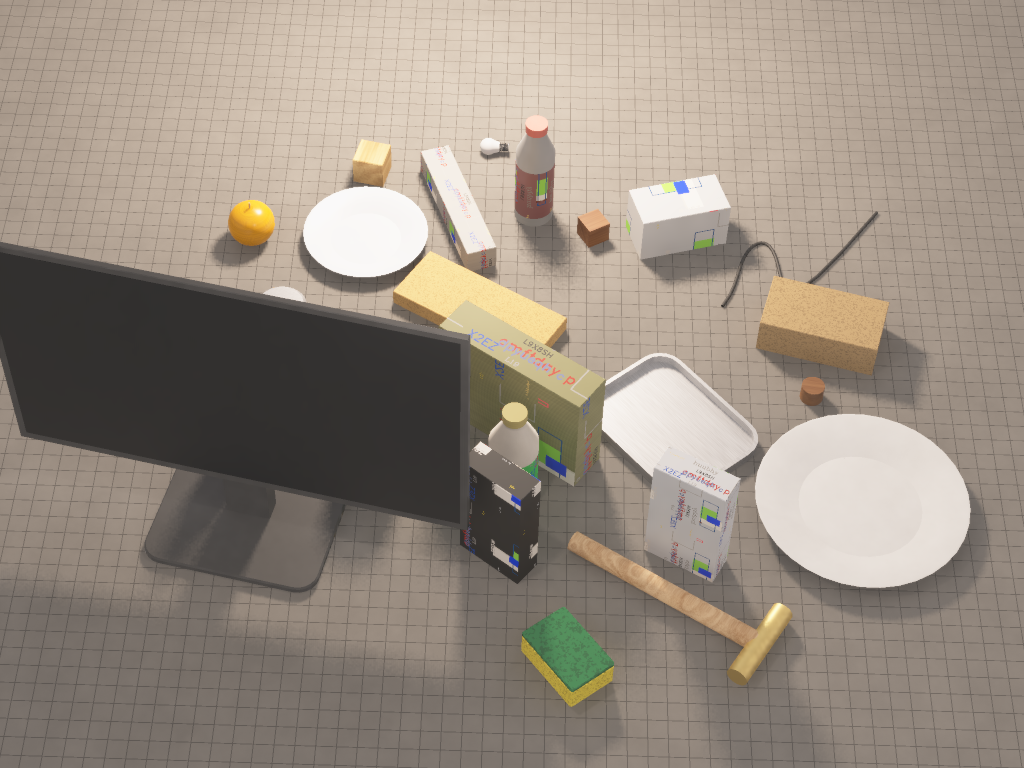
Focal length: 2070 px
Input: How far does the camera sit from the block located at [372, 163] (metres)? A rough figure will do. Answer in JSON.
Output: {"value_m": 2.9}
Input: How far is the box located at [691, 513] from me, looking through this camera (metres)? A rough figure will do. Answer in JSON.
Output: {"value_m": 2.4}
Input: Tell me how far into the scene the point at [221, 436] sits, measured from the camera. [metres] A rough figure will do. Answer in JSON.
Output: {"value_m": 2.4}
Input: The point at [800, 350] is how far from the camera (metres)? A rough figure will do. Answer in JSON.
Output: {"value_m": 2.7}
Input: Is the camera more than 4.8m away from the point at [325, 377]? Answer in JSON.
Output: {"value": false}
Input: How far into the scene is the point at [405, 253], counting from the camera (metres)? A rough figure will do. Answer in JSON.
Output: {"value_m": 2.8}
